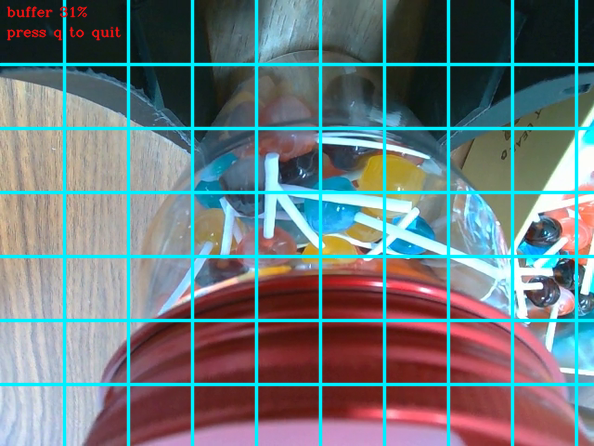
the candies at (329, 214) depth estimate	65 mm
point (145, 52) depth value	73 mm
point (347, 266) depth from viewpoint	58 mm
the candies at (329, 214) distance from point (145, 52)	50 mm
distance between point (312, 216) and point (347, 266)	12 mm
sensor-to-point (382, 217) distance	65 mm
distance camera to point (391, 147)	72 mm
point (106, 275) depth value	196 mm
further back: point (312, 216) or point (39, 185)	point (39, 185)
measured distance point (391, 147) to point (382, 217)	16 mm
